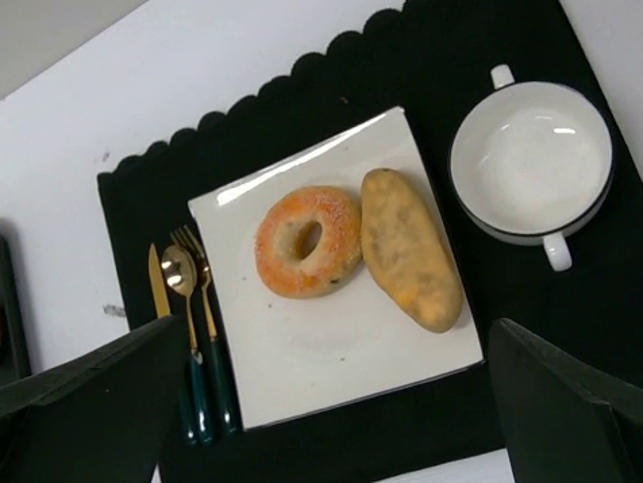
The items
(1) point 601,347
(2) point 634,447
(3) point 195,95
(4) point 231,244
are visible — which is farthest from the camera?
(3) point 195,95

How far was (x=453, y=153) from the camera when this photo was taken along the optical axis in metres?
0.367

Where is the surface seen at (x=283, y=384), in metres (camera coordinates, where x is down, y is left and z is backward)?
(0.119, 0.032, -0.439)

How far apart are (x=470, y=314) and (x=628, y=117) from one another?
7.24 inches

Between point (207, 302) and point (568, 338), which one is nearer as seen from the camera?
point (568, 338)

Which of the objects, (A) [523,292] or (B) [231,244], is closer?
(A) [523,292]

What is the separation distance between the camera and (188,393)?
1.590 ft

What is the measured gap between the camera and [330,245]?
0.410m

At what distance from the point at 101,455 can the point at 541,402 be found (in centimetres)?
8.8

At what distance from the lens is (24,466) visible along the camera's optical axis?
0.082 metres

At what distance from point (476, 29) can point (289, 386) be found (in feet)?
1.069

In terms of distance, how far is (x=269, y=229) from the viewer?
1.417 feet

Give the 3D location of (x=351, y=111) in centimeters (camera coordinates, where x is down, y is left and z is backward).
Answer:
(-11.0, -2.6, -45.5)

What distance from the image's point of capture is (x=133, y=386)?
0.118m

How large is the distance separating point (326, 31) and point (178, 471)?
422 millimetres

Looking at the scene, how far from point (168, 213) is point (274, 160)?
12.5 centimetres

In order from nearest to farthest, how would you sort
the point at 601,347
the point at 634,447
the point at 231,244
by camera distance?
the point at 634,447 → the point at 601,347 → the point at 231,244

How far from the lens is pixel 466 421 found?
38.0cm

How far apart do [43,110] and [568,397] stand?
68.7 centimetres

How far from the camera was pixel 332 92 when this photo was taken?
0.467 m

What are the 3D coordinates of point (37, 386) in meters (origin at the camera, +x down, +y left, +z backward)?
(0.026, 0.051, -0.096)

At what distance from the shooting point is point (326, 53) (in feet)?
1.572

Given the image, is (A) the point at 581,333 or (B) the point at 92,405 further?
(A) the point at 581,333
